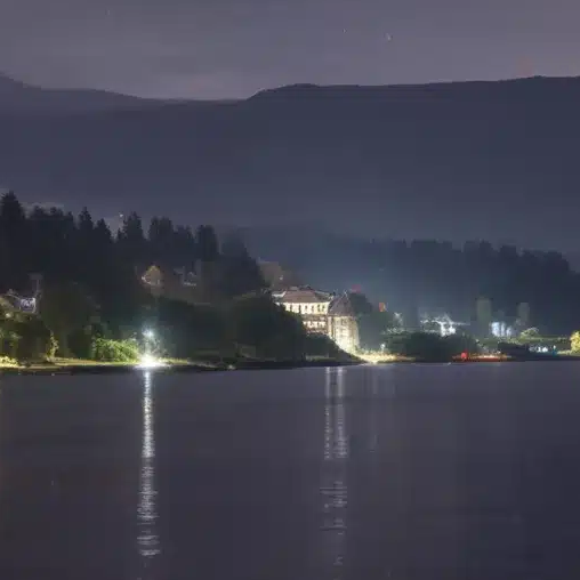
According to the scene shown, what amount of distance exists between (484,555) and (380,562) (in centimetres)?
315

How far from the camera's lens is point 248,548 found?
169ft

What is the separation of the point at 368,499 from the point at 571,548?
19.8 m

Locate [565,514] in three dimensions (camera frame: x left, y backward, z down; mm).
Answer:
(-9743, -62283, 7932)

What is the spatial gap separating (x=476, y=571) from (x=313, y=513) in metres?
18.9

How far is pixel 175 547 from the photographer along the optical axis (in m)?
51.5

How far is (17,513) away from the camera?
62846 millimetres

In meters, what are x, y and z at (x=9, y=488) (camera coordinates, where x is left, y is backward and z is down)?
(11.65, -73.73, 8.24)

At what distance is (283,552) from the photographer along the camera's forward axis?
50667 mm

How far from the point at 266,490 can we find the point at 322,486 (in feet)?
10.4

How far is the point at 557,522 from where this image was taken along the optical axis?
5924 cm

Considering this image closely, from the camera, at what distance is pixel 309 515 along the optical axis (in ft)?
206

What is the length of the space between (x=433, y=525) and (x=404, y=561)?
10785mm

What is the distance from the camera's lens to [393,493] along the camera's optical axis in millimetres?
72850

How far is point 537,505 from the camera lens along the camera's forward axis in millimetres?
66010

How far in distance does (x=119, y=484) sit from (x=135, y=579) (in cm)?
3333

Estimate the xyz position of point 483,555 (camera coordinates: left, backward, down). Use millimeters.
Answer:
(-5389, -49093, 7396)

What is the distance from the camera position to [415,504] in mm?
67655
